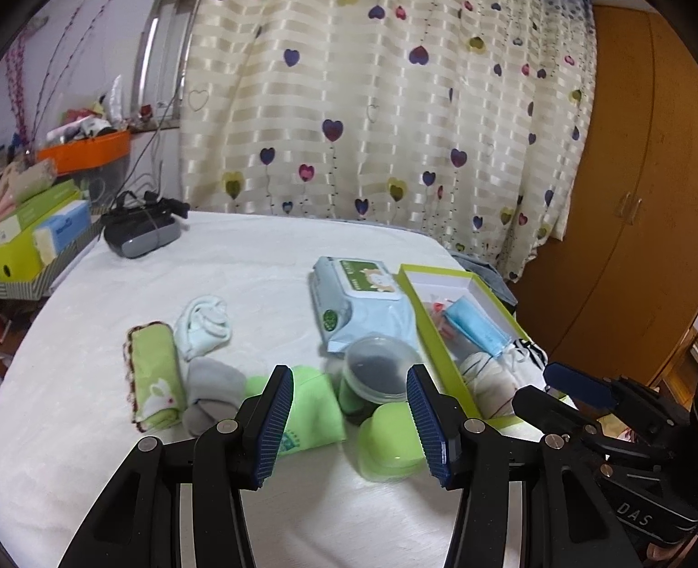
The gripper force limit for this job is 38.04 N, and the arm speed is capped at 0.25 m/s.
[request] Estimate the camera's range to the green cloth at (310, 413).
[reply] about 22.5 cm
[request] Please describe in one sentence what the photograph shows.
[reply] Black gripper fingers extend over a white-covered surface holding rolled cloths, a pack of wipes, containers and an open box, with a patterned curtain and a brown cabinet behind.
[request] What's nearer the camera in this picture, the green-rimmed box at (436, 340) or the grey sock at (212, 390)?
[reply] the grey sock
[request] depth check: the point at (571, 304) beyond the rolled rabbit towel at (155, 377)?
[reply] yes
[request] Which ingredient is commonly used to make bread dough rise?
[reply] Yeast
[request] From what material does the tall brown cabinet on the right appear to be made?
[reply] The cabinet appears to be made of wood.
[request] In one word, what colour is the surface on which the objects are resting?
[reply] White
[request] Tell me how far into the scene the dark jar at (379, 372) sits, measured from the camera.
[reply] about 22.0 cm
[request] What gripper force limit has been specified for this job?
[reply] 38.04 N
